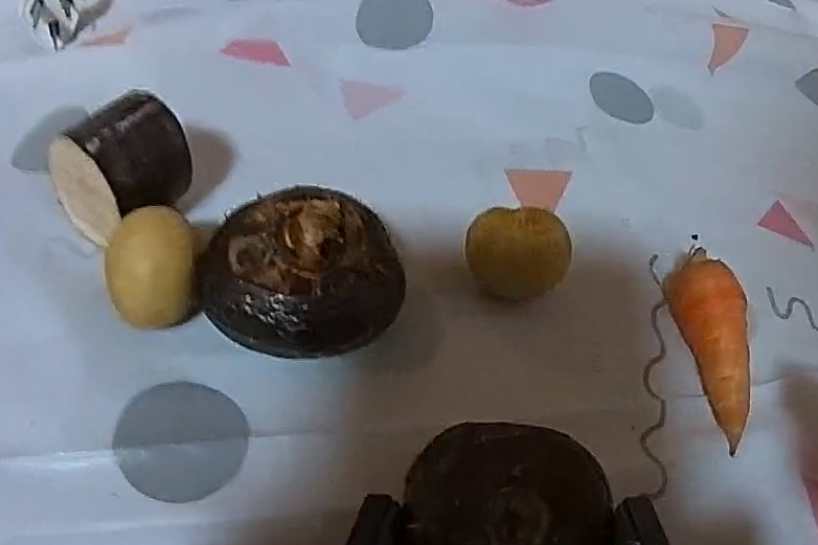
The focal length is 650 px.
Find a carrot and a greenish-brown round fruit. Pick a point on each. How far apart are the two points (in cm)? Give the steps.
Carrot: at (711, 337), depth ≈ 17.4 cm
Greenish-brown round fruit: at (518, 253), depth ≈ 16.3 cm
Difference across the image ≈ 5.8 cm
Depth difference = 17.4 - 16.3 = 1.1 cm
Straight-line distance = √(difference across the image² + depth difference²) = √(5.8² + 1.1²) = 5.9 cm
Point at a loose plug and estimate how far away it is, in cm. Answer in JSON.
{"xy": [52, 13], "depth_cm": 20.2}
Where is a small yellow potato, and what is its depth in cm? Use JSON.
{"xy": [152, 266], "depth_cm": 12.8}
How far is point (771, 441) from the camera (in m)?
0.168
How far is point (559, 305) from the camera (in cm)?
18.0
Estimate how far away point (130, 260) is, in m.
0.127
